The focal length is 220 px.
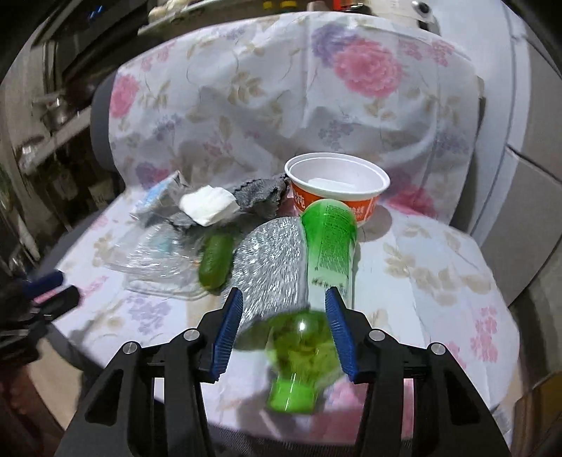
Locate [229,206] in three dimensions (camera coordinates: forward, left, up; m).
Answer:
(0.240, 0.061, 0.037)

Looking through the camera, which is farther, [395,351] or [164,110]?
[164,110]

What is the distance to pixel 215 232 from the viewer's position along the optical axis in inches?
9.23

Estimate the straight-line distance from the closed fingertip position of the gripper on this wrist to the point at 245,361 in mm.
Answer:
81

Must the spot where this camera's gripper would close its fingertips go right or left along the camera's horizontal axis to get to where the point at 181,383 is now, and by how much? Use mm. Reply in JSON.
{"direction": "left", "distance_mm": 32}

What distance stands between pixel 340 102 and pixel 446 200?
255 millimetres

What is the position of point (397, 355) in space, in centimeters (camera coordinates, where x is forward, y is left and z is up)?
(6.0, -4.0, -4.0)

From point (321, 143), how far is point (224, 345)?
1.072 ft

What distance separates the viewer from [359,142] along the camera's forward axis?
307 mm

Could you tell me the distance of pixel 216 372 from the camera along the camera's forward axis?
2.50 inches

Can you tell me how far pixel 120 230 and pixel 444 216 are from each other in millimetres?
625

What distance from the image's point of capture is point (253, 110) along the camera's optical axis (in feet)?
0.980

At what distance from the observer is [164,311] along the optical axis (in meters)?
0.191

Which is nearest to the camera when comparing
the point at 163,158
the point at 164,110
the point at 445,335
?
the point at 445,335

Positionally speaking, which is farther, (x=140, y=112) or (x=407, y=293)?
(x=140, y=112)

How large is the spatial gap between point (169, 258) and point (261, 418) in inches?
8.41

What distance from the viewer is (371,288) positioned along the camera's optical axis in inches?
8.50

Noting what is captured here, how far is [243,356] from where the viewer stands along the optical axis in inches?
6.47

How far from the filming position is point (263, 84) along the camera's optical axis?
0.897ft

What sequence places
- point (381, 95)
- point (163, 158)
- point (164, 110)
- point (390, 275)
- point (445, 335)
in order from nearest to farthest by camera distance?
point (445, 335)
point (390, 275)
point (381, 95)
point (164, 110)
point (163, 158)

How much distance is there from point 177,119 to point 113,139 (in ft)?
0.684

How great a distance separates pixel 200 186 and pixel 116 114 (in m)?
0.293

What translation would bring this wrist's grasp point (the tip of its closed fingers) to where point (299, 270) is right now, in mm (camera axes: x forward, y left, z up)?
(28, -11, 14)

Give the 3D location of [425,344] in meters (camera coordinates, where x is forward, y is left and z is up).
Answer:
(0.153, -0.134, -0.099)

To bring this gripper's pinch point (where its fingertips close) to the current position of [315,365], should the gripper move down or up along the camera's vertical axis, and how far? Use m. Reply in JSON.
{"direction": "down", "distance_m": 0.068}

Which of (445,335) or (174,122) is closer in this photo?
(445,335)

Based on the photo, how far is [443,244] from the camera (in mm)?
252
